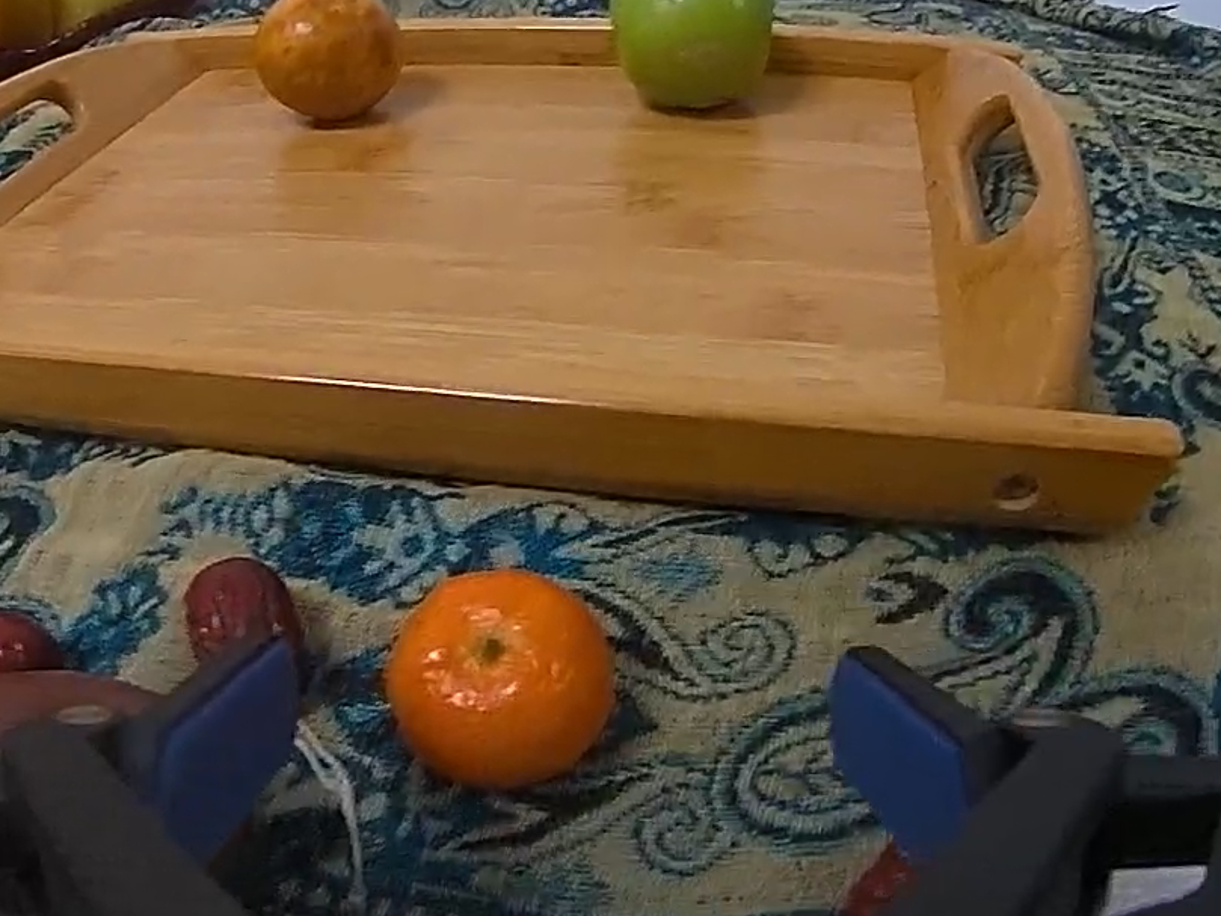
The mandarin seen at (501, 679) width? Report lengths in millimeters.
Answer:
About 38 millimeters.
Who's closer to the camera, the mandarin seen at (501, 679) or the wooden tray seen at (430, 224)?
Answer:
The mandarin.
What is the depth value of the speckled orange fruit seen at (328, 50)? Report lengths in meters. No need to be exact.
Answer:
About 0.37 meters.
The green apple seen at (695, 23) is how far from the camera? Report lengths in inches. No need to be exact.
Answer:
About 14 inches.
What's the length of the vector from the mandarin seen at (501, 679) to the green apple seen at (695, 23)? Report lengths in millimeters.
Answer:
About 252 millimeters.
